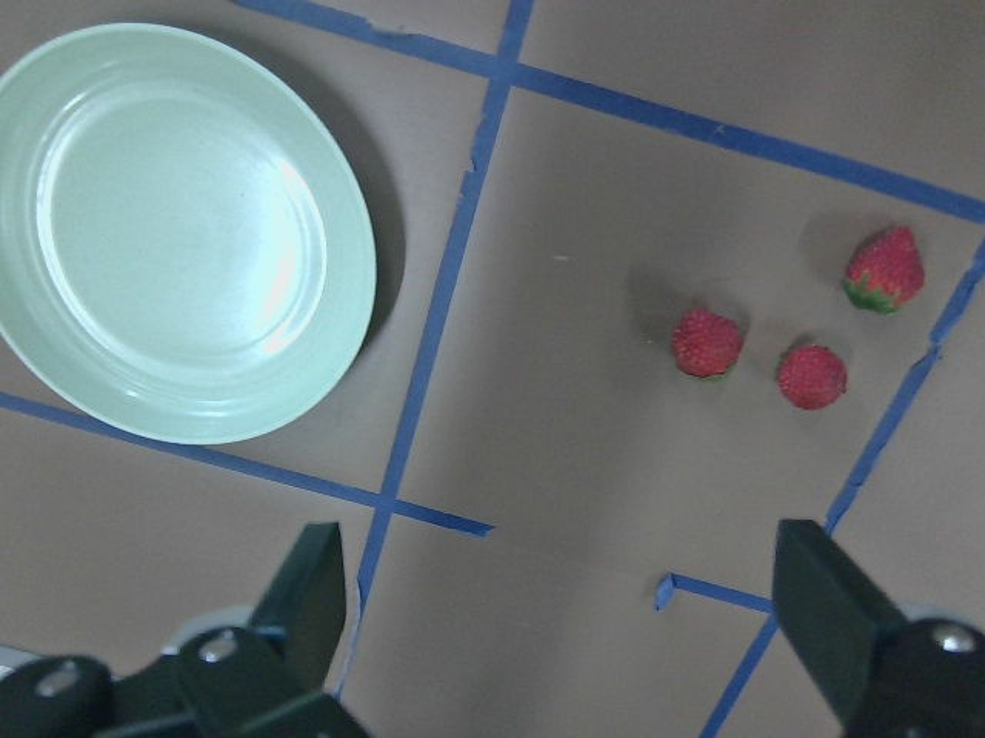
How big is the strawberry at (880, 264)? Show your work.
Real size ≈ 3.2 cm
Edge pixels: (866, 243), (905, 302)
Apparent size = sqrt((905 - 866)^2 + (302 - 243)^2) = 71 px
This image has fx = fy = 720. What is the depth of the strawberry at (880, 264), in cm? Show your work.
Depth = focal length * real size / apparent size = 720 * 3.2 / 71 = 32.5 cm
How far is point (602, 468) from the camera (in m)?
0.388
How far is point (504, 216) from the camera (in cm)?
34.2
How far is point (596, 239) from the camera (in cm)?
34.3
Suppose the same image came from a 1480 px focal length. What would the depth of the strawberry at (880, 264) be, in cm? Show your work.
Depth = focal length * real size / apparent size = 1480 * 3.2 / 71 = 66.7 cm
